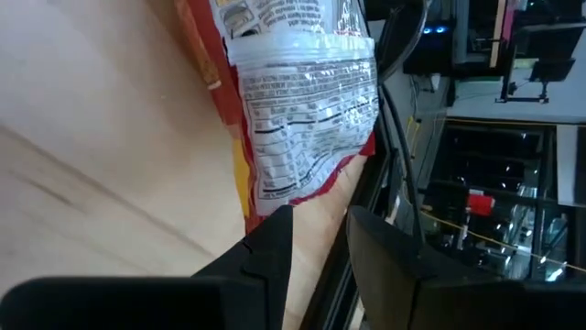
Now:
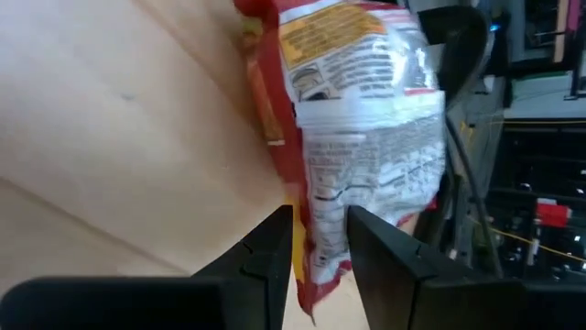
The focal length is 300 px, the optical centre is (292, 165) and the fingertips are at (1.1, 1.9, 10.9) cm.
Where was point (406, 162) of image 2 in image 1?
[341, 101]
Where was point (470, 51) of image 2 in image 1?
[407, 27]
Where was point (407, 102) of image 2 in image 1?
[336, 40]
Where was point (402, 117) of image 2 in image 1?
[331, 55]
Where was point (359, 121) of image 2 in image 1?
[288, 54]
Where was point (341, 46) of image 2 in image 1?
out of view
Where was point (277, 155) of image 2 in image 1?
[218, 99]
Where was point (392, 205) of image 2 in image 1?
[331, 144]
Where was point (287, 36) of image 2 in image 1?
out of view
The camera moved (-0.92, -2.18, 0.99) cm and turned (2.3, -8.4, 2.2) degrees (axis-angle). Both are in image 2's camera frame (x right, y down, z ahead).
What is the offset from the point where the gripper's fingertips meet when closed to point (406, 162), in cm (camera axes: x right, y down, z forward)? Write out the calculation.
Match in image 1: (341, 101)
Lens distortion: small
Corrected for the turn = (341, 101) rotated by (-2.3, 8.4, -2.2) degrees = (385, 109)
Parallax in y = 109 - 162 = -53 px
Pixels from centre = 109 - 165 = -56 px
Depth = (focal length * move down - pixels from centre * move ahead) / parallax = (300 * (-2.18) - (-56) * 0.99) / (-53) = (-654 - (-55.44)) / (-53) = -598.56 / (-53) = 11.3 cm
Right of the camera = (x - centre x) * depth / focal length = (406 - 292) * 11.3 / 300 = 4.3 cm
Down from the camera = (y - centre y) * depth / focal length = (162 - 165) * 11.3 / 300 = -0.1 cm
Offset = (right, down, depth) - fingertips = (4.3, -0.1, 11.3) - (1.1, 1.9, 10.9) = (3.2, -2.0, 0.4) cm
Between the fingers? maybe
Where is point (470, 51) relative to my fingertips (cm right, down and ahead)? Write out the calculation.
Match in image 1: (407, 27)
Lens distortion: small
Corrected for the turn = (407, 27) rotated by (-2.3, 8.4, -2.2) degrees = (452, 27)
Parallax in y = 27 - 51 = -24 px
Pixels from centre = 27 - 165 = -138 px
Depth = (focal length * move down - pixels from centre * move ahead) / parallax = (300 * (-2.18) - (-138) * 0.99) / (-24) = (-654 - (-136.62)) / (-24) = -517.38 / (-24) = 21.6 cm
Right of the camera ~ 13.0 cm
Down from the camera ~ -8.3 cm
Offset = (right, down, depth) - fingertips = (13.0, -8.3, 21.6) - (1.1, 1.9, 10.9) = (11.9, -10.2, 10.7) cm
Between the fingers? no
